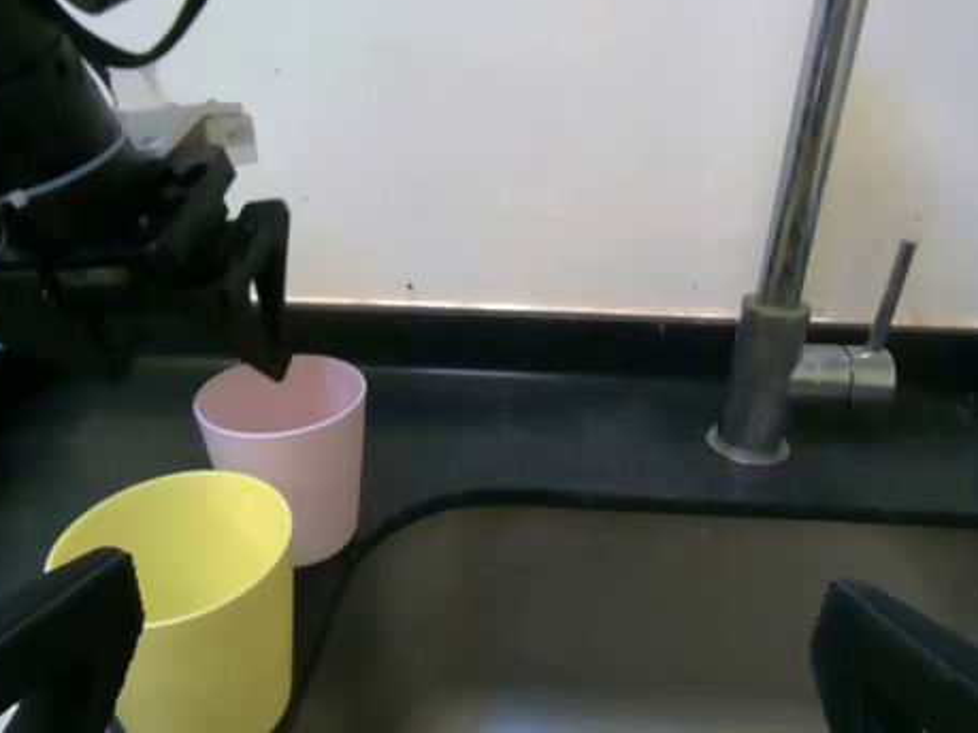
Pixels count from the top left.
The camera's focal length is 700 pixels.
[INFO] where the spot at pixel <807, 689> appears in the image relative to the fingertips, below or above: below
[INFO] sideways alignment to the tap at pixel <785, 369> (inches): right 6.8
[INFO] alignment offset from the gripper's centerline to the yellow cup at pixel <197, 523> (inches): left 4.3, then down 4.2
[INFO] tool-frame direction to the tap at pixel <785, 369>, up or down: down
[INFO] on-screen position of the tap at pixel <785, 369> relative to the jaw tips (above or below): above
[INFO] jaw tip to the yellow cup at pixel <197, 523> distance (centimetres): 20.2
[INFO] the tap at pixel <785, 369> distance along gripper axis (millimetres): 283
